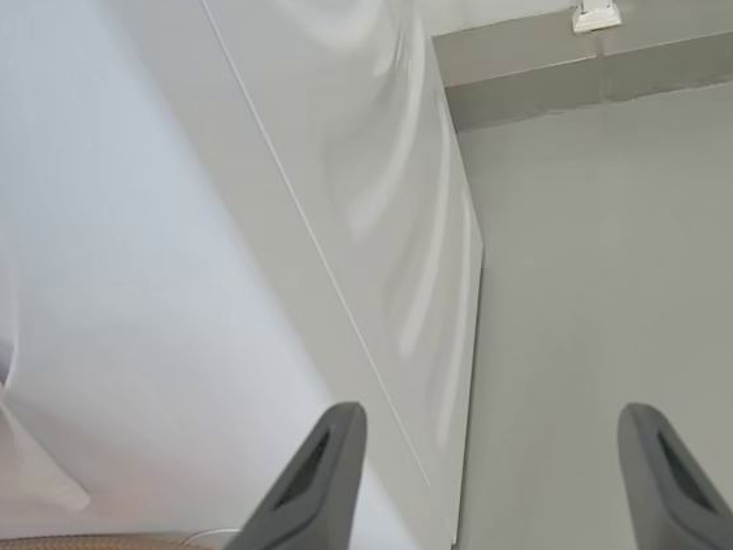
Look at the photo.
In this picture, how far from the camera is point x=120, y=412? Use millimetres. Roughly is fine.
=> 329mm
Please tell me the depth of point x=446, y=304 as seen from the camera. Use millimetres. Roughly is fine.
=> 545mm
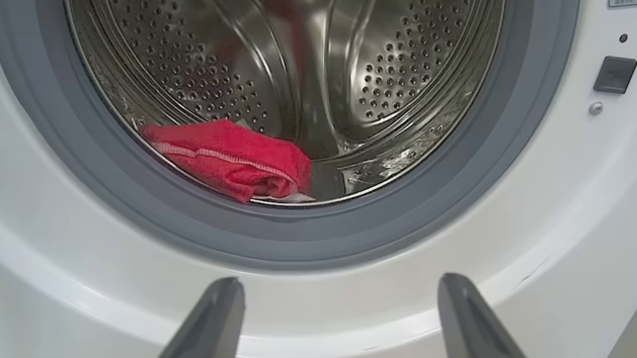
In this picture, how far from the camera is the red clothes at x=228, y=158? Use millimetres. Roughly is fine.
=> 402mm
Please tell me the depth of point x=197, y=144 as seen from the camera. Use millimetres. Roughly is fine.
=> 404mm
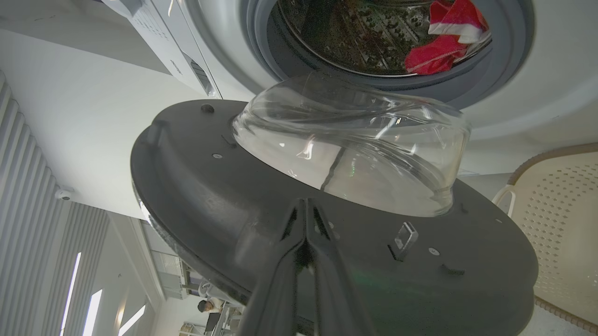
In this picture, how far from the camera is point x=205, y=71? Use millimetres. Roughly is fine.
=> 372mm
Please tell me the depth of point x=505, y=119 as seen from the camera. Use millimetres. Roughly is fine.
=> 286mm
